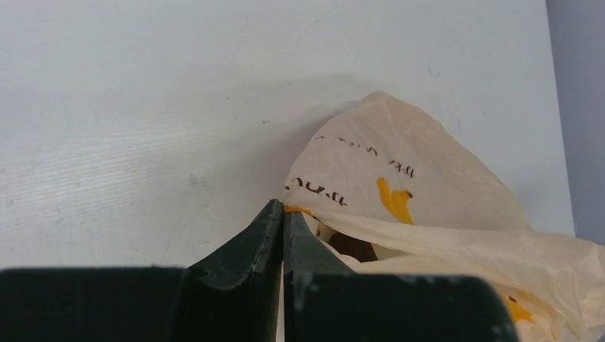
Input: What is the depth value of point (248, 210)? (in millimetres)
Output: Depth: 389 millimetres.
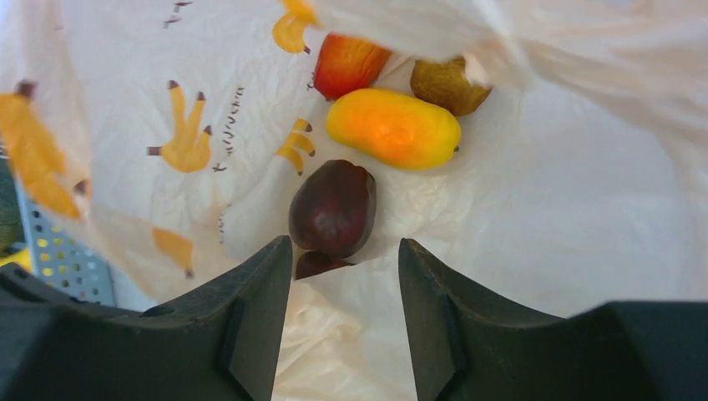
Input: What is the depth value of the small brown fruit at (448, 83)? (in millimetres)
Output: Depth: 292 millimetres.
